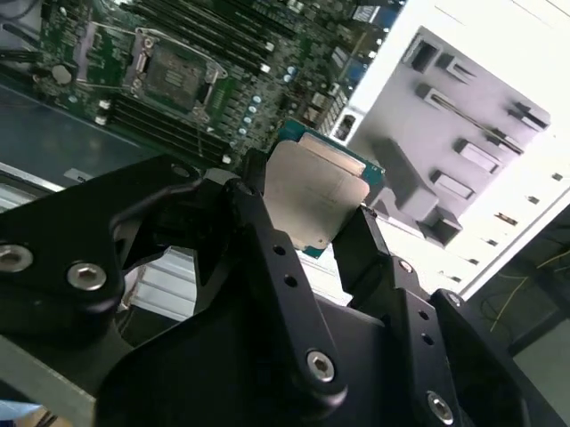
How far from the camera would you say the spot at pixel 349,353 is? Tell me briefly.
Maybe 7.9 centimetres.

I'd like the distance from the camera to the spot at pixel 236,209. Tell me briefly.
Maybe 10.0 centimetres.

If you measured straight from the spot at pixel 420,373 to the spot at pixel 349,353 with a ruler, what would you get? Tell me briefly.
Around 1.5 centimetres.

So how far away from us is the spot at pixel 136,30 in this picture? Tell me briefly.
Roughly 36.8 centimetres from the viewpoint.

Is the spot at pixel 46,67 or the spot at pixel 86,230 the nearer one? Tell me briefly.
The spot at pixel 86,230, it seems.

